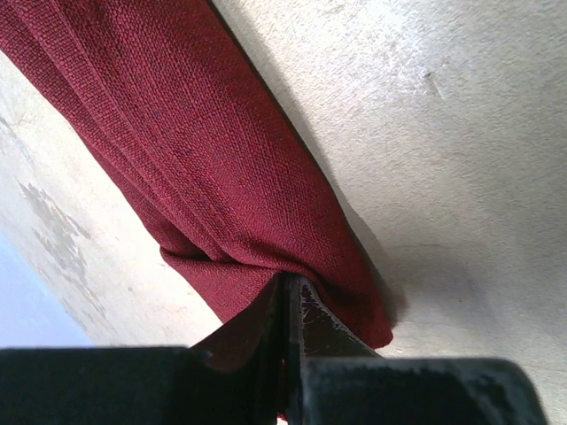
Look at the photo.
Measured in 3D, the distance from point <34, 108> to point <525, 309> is 293 mm.
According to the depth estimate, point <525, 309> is 106 mm from the camera.
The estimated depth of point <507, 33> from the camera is 77 mm.
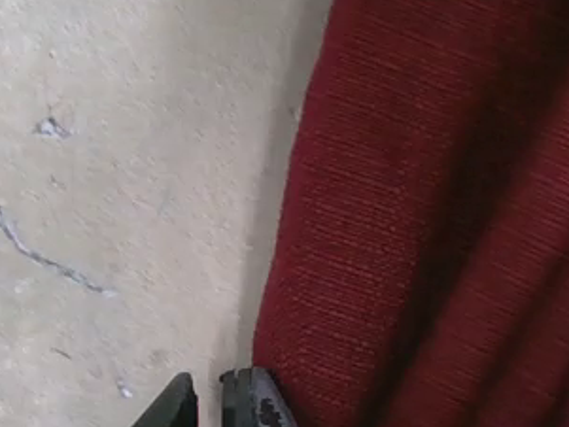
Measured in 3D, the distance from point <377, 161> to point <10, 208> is 71 mm.
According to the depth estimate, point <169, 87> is 155 mm from the camera.
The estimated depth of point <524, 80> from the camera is 145 mm.
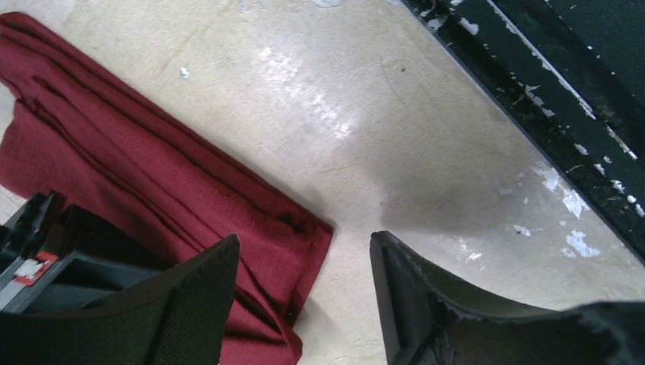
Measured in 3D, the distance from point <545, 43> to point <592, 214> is 65 mm.
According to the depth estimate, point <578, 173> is 116 mm from the camera.
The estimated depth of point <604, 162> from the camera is 111 mm.
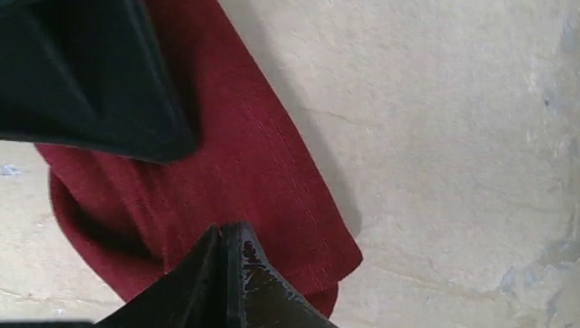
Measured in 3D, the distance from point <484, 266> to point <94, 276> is 153 mm.
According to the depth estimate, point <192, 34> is 160 mm from the camera.
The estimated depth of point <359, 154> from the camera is 180 mm.
